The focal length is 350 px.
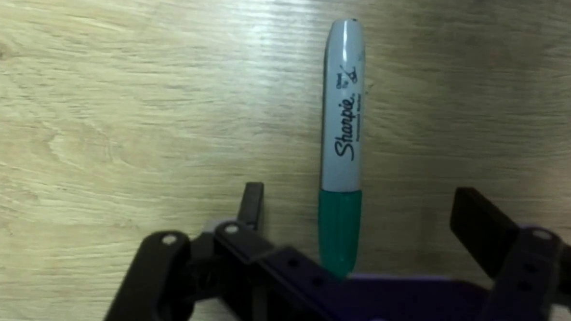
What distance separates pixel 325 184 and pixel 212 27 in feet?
0.34

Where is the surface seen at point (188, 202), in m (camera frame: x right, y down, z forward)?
(-0.056, 0.024, 0.203)

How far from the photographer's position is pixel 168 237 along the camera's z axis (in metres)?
0.11

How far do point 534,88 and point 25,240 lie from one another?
0.30 meters

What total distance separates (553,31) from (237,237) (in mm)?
200

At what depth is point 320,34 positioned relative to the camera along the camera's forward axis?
189 millimetres

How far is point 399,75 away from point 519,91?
6.7 cm

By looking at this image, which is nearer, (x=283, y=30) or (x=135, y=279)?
(x=135, y=279)

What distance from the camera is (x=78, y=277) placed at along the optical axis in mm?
210

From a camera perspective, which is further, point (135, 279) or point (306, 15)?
point (306, 15)

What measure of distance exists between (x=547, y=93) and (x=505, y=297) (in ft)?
0.54

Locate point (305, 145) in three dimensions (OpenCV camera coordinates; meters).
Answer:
(0.011, -0.009, 0.199)

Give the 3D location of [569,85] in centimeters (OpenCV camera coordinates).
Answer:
(15.5, -4.1, 19.5)

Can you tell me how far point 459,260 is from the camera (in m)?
0.21

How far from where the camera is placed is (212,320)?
8.43 inches

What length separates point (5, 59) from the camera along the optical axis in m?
0.19

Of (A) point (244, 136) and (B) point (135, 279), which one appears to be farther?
(A) point (244, 136)

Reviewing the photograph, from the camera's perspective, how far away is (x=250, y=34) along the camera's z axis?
7.44 inches

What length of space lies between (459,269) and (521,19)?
0.14 m

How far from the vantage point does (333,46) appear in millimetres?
183

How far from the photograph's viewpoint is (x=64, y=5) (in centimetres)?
18.6
